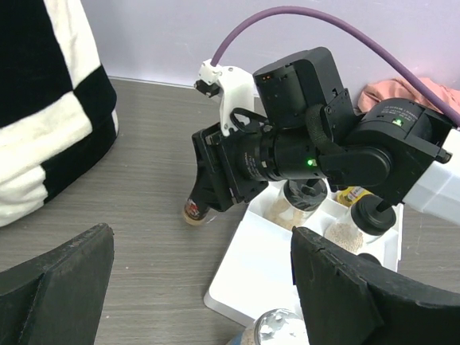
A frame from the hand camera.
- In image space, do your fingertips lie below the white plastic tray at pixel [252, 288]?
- no
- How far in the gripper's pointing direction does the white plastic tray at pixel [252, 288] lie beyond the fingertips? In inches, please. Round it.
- roughly 6 in
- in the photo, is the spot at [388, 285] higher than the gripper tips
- no
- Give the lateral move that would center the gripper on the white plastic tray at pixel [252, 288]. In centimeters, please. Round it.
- right by 7 cm
